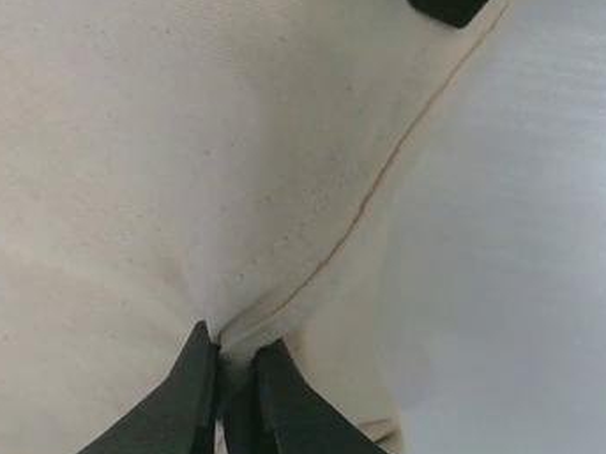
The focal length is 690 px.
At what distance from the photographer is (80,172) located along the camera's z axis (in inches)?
7.89

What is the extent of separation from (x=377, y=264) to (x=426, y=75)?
5.5 centimetres

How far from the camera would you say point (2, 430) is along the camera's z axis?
0.745 ft

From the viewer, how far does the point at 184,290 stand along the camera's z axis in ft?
0.646

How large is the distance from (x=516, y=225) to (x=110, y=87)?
0.389ft

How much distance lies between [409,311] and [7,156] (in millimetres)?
130

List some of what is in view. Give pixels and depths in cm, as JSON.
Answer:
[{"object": "cloth", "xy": [55, 87], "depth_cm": 19.7}]

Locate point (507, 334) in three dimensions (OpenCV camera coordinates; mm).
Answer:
(58, 31, 200)

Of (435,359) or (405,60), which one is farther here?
(435,359)

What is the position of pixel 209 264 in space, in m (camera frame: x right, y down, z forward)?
(-0.026, 0.010, 0.189)

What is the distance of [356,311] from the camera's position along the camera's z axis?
0.674 feet

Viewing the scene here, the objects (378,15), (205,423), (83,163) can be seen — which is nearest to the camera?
(205,423)

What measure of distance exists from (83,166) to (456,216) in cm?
10.8

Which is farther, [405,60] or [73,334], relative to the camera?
[73,334]

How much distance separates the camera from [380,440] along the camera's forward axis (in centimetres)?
21.9

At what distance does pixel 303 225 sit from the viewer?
0.188 meters

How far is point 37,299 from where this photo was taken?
0.695 feet

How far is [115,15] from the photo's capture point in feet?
0.616
